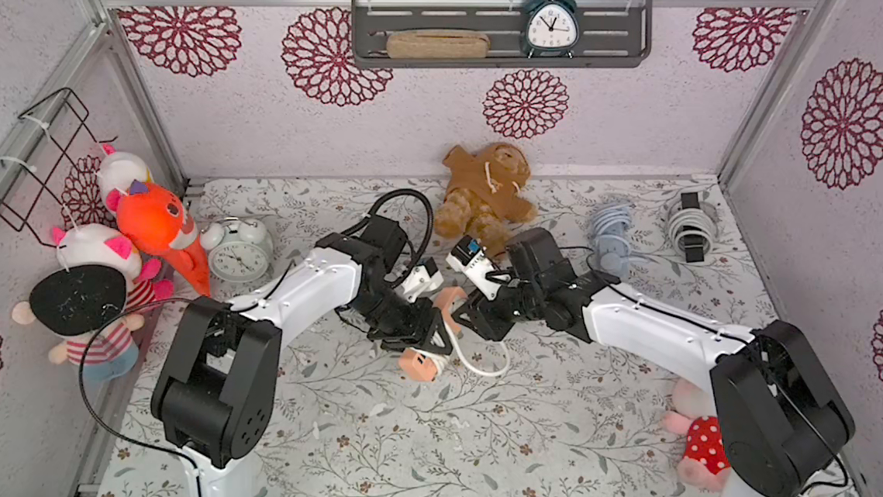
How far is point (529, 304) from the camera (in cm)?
76.7
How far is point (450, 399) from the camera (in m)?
0.928
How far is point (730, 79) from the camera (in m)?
1.103
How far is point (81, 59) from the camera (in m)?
0.896
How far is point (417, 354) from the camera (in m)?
0.840
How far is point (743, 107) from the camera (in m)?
1.153
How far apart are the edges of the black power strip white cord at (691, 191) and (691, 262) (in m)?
0.155
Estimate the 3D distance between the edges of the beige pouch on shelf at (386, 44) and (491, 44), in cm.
16.4
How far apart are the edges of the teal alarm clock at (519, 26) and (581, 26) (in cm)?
9.9
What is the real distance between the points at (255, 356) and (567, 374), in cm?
60.4
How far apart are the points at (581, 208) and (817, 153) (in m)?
0.417
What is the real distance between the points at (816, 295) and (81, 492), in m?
1.227
